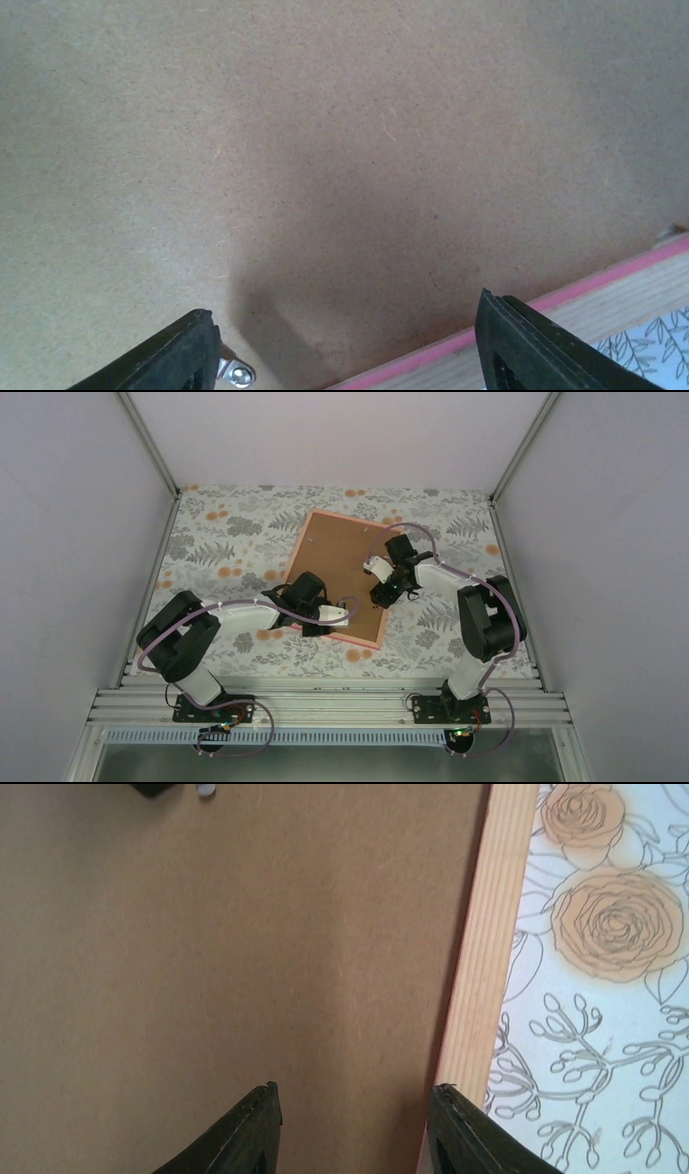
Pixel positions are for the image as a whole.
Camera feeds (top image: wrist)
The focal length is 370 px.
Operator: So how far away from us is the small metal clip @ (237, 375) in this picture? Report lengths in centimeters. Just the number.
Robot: 11.5
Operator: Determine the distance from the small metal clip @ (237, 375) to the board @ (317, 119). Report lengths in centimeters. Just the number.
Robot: 8.5
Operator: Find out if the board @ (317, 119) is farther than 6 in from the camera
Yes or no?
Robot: No
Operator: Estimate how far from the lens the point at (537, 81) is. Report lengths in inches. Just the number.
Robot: 4.3
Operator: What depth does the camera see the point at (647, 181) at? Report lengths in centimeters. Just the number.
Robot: 11.2
